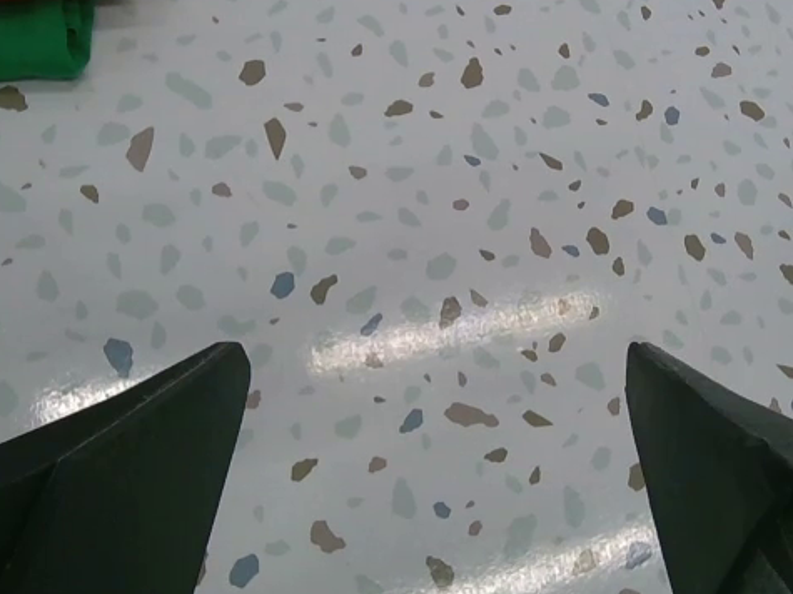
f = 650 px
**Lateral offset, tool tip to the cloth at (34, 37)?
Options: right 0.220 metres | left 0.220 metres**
left 0.220 metres

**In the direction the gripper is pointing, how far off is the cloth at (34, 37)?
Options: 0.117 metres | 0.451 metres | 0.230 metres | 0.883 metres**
0.230 metres

